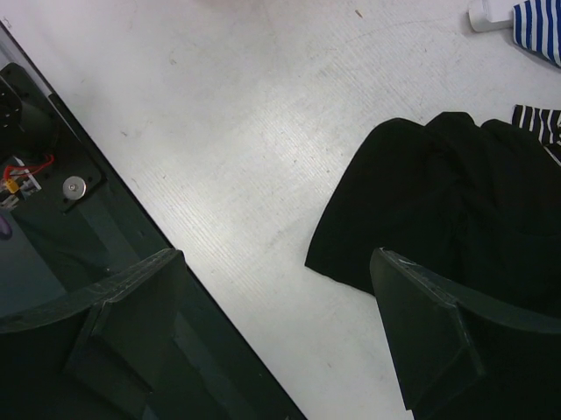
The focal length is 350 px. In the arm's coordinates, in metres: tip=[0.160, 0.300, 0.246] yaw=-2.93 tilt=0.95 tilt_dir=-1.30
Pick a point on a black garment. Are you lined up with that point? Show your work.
Black garment: at (454, 194)
Spot straight below the gripper: (292, 242)
Error right in the picture ~ 0.167 m
Error up in the picture ~ 0.051 m
Picture right, in the arm's axes = (cos(yaw), sin(yaw)) = (cos(-2.93), sin(-2.93)) = (-0.978, -0.210)
Picture up, in the arm's axes = (-sin(yaw), cos(yaw)) = (0.210, -0.978)
Move = error right * picture right + error up * picture up = 0.167 * (-0.978, -0.210) + 0.051 * (0.210, -0.978) = (-0.153, -0.085) m
New position = tip + move = (0.160, 0.300) + (-0.153, -0.085) = (0.007, 0.215) m
Distance to move = sqrt((-0.153)**2 + (-0.085)**2) = 0.175 m
Lined up (within 0.02 m)? 0.175 >= 0.02, so no
